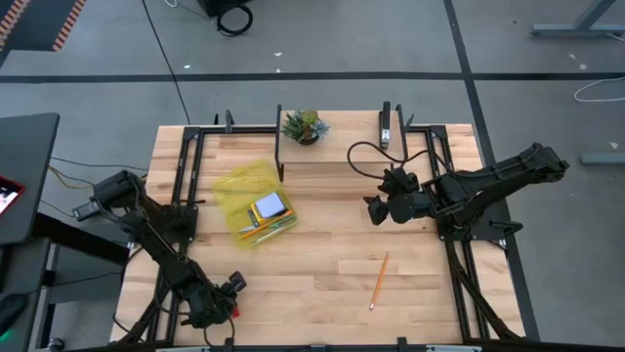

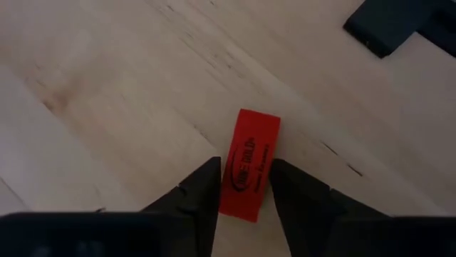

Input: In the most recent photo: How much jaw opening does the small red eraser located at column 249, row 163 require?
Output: ~0.7 inches
